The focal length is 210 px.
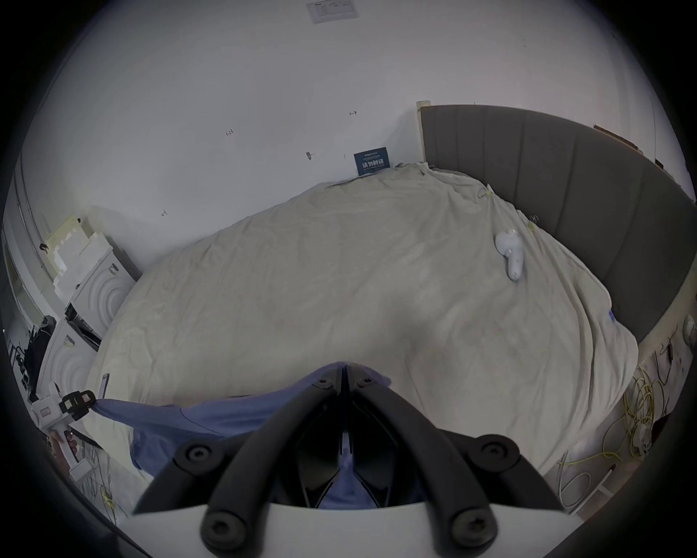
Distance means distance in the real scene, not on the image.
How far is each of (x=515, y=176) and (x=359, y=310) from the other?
527 mm

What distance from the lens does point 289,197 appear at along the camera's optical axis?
1.035 metres

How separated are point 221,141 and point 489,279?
121.9 cm

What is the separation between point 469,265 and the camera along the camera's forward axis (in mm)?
367

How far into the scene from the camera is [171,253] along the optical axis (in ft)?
3.400

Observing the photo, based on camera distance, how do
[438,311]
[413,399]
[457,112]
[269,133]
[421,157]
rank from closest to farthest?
1. [413,399]
2. [438,311]
3. [457,112]
4. [269,133]
5. [421,157]

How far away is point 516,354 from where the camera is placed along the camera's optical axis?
233 millimetres

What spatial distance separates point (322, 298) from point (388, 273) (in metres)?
0.141

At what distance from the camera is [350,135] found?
2.857 ft

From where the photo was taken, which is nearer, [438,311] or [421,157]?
[438,311]

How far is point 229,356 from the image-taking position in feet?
1.188

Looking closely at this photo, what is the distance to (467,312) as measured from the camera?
1.008 feet

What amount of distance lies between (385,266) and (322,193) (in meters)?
0.615

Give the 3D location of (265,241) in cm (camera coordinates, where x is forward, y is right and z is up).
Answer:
(67.5, -28.9, 13.2)

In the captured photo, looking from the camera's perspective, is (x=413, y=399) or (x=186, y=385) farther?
(x=186, y=385)

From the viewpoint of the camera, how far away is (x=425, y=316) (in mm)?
326

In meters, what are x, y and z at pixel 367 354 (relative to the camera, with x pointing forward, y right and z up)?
(0.309, 0.030, -0.118)

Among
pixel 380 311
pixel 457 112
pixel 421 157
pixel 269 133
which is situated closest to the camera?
pixel 380 311

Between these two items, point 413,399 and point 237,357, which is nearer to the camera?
point 413,399

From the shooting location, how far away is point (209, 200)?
3.098 feet

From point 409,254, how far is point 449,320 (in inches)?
6.80

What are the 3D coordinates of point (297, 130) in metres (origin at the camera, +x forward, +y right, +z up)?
(0.814, -0.251, 0.721)

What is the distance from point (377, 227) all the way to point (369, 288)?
215 millimetres
